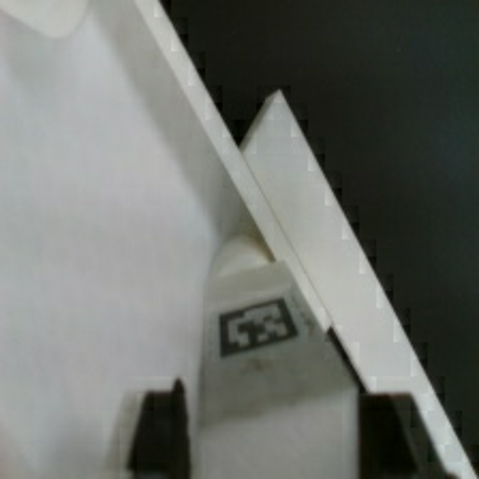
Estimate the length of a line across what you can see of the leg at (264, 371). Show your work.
Actual size ≈ 2.9 cm
Opposite edges: (202, 371), (345, 371)
Apparent size = 345 - 202 = 143 px
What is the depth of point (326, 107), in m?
0.162
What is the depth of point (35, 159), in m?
0.148
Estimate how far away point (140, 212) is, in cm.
15.5
